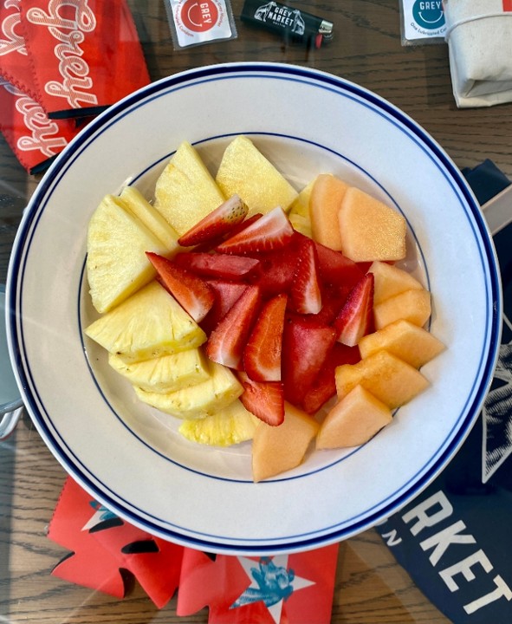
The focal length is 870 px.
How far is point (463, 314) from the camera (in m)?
0.532
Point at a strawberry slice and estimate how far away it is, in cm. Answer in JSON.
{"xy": [266, 342], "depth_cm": 53.1}
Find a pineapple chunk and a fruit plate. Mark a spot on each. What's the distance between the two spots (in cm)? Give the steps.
Pineapple chunk: at (146, 326), depth ≈ 52.9 cm
Fruit plate: at (149, 438), depth ≈ 56.0 cm
Difference across the image ≈ 7.3 cm
Depth difference = 56.0 − 52.9 = 3.1 cm
Total distance = √(difference across the image² + depth difference²) = √(7.3² + 3.1²) = 7.9 cm
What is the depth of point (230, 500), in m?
0.546
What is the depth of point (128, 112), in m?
0.543
